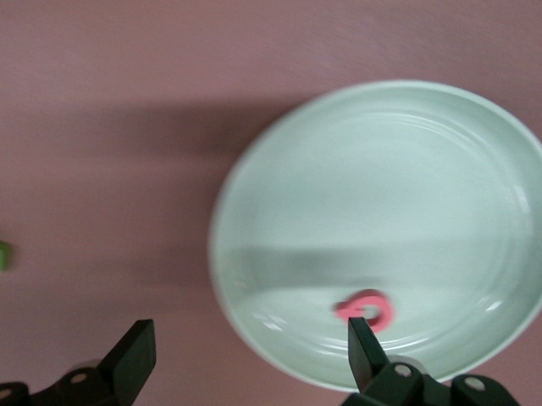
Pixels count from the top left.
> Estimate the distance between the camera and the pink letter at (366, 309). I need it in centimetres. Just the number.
22.0
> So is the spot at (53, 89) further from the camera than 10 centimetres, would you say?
Yep
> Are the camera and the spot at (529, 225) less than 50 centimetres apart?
Yep
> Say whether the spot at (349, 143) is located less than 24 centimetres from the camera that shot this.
Yep
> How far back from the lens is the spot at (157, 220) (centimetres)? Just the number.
21.4
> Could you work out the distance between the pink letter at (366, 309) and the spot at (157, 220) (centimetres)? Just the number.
15.1
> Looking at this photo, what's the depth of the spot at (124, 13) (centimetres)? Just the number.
17.7
